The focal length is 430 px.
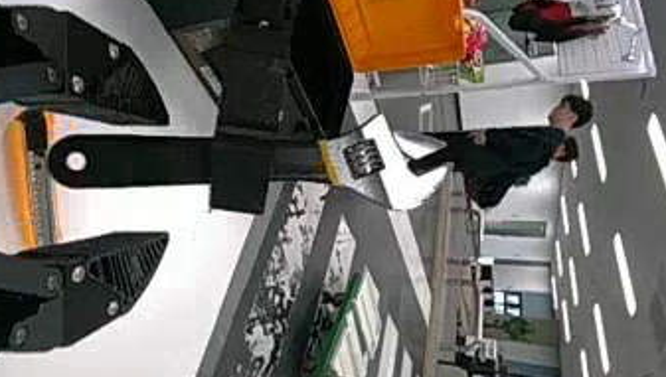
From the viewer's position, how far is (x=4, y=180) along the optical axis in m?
0.327

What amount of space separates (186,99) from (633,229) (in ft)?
22.987

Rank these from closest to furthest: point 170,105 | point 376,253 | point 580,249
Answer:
point 170,105
point 376,253
point 580,249

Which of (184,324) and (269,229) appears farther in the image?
(269,229)

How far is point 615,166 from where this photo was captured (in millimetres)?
6835

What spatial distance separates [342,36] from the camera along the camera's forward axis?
682 millimetres

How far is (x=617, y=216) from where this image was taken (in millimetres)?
6807

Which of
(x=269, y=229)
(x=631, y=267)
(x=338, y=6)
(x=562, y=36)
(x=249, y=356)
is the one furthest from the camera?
(x=631, y=267)

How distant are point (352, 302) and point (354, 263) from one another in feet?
2.611

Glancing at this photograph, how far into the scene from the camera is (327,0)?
0.608 m

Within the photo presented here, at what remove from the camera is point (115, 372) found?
0.427m

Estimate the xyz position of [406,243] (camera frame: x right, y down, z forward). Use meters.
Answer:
(0.887, 0.678, 5.384)

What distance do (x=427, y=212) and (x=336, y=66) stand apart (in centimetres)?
656.3

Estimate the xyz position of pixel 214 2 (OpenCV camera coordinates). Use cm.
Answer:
(-12.7, -19.9, 44.4)

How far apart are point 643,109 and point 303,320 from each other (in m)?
5.422

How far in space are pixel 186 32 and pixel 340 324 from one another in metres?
2.275

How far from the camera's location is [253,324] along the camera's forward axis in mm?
2070

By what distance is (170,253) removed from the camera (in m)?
0.507

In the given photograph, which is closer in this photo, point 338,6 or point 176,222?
point 176,222

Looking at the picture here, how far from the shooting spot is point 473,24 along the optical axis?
3.643 ft

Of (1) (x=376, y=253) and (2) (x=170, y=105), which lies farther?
(1) (x=376, y=253)

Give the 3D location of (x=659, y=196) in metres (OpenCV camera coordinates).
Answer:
(3.742, 0.086, 5.167)

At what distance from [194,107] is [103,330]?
11.28 inches
